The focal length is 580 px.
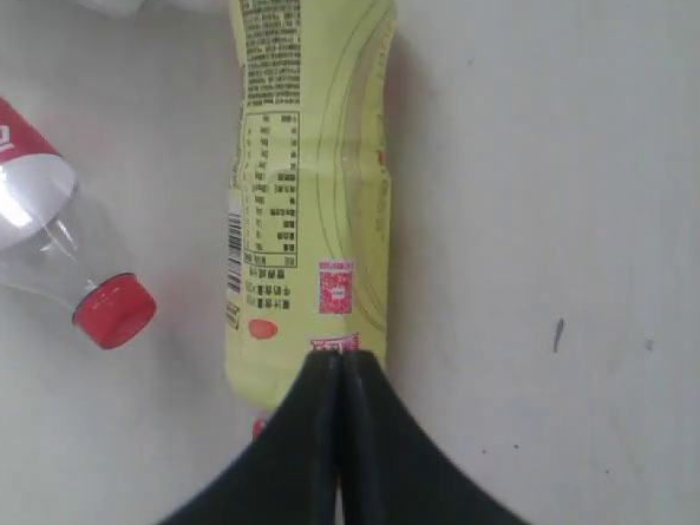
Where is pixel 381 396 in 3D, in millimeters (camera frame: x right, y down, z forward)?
(5, 22, 96)

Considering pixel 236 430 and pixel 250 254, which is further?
pixel 236 430

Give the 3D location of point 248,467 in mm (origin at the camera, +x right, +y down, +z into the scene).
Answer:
(-13, 26, 76)

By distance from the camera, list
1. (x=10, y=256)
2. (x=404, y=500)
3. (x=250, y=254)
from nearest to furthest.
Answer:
(x=404, y=500) → (x=250, y=254) → (x=10, y=256)

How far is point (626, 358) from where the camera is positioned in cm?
23.2

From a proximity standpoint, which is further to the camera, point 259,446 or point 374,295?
point 374,295

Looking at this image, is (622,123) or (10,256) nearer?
(622,123)

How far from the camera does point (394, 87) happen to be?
0.25 m

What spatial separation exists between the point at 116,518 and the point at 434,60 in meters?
0.28

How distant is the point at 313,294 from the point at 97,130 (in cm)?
16.7

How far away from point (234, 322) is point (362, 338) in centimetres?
5.0

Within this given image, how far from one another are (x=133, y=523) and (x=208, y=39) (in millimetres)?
249

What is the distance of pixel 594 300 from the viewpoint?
233 mm

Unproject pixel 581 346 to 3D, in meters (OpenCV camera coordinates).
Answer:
(0.092, 0.033, 0.236)

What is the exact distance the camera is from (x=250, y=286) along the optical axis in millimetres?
211

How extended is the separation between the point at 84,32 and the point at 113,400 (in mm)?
190

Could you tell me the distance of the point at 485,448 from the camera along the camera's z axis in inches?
9.91

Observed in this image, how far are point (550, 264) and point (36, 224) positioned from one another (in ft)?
0.72

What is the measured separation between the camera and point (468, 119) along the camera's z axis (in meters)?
0.24

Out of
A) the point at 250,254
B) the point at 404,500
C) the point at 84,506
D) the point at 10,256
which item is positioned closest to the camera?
the point at 404,500

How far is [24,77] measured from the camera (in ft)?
1.00

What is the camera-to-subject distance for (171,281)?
0.29m

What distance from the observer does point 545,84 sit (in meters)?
0.23
